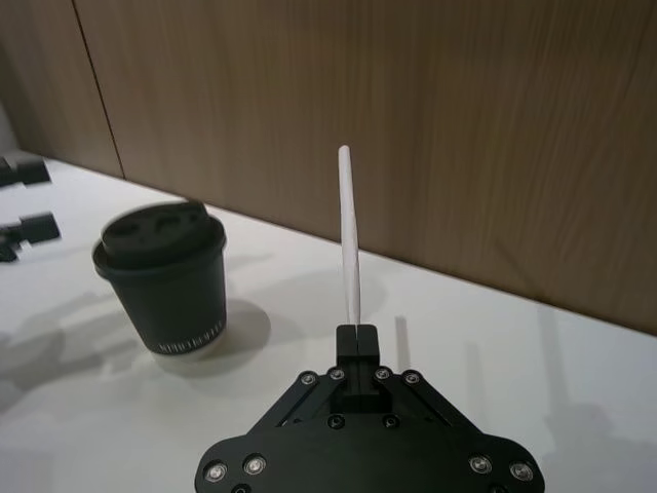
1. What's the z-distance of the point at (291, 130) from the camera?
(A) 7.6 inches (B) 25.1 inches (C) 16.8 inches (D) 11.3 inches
C
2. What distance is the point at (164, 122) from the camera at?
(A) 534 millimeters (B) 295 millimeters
A
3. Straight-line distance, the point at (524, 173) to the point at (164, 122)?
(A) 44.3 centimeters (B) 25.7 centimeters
A
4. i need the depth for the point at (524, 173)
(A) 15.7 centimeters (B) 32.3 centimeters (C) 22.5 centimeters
B
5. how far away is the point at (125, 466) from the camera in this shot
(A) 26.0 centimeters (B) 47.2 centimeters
A
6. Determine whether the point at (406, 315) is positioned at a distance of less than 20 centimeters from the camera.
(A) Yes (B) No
B
